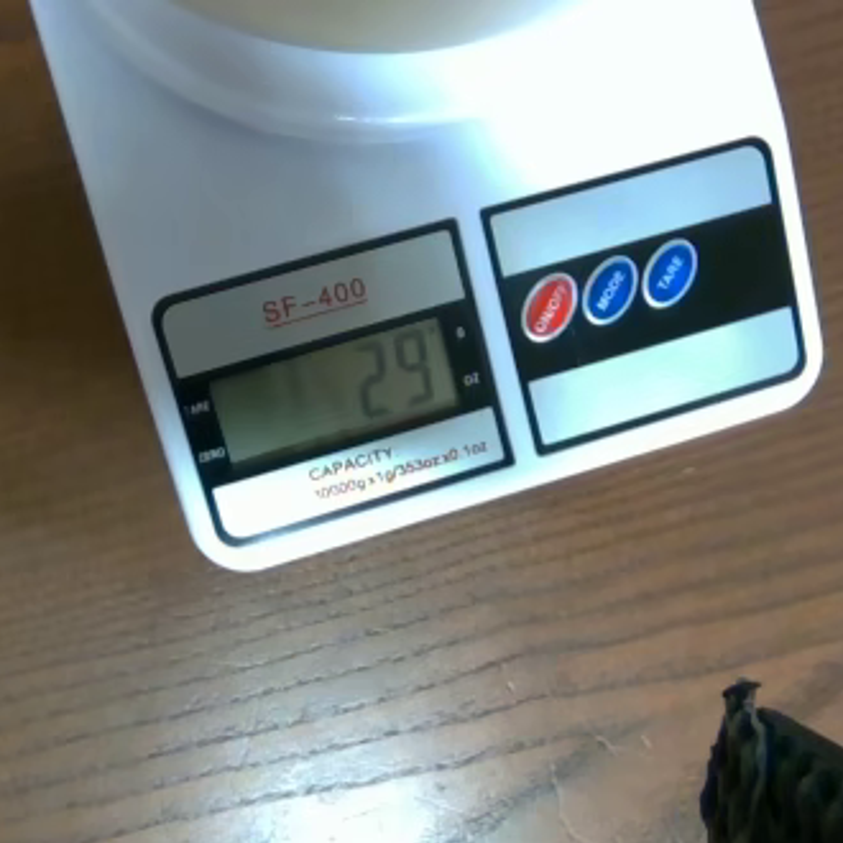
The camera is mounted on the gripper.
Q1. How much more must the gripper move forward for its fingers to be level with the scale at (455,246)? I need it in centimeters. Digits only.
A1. 10.8

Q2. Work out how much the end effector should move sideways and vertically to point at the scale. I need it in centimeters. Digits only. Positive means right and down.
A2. 3.0, -3.6

